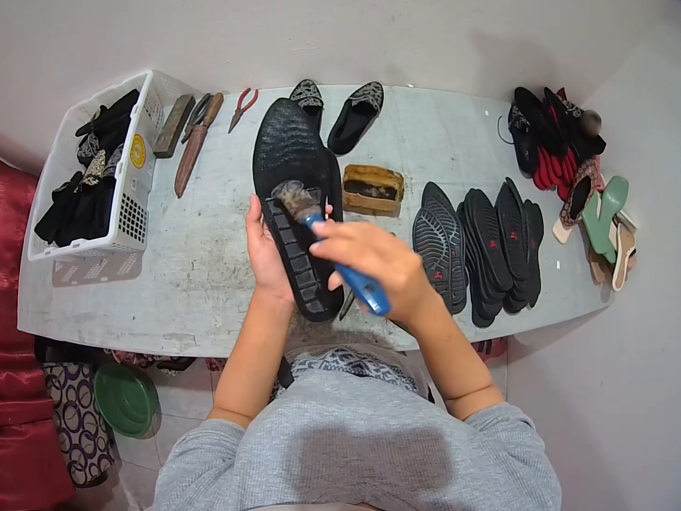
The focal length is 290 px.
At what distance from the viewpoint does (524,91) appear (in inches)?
25.15

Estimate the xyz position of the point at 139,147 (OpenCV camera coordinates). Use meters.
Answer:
(-0.457, -0.250, 0.503)

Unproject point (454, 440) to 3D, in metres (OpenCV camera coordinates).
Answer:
(0.104, 0.166, 0.204)

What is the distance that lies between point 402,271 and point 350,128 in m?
0.51

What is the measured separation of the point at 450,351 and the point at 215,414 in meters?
0.31

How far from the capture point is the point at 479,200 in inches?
22.85

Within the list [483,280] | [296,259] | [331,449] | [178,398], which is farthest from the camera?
[178,398]

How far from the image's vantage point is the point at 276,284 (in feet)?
0.95

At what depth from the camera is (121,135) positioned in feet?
1.70

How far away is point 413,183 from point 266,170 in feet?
1.41

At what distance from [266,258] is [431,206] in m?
0.43

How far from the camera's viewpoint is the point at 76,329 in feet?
1.57

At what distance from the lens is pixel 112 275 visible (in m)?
0.53

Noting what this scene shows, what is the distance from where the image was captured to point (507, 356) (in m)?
1.25

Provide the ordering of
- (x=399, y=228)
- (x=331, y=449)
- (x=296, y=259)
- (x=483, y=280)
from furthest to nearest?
(x=399, y=228) → (x=483, y=280) → (x=296, y=259) → (x=331, y=449)

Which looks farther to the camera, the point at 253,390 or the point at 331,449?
the point at 253,390

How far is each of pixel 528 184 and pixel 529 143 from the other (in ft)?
0.40

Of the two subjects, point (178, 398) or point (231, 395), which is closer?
point (231, 395)

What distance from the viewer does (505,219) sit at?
1.852 ft

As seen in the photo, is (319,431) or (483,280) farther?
(483,280)

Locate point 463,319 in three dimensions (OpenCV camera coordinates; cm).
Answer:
(26.4, 13.5, 56.1)

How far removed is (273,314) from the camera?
30.2cm

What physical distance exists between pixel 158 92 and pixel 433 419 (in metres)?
0.92
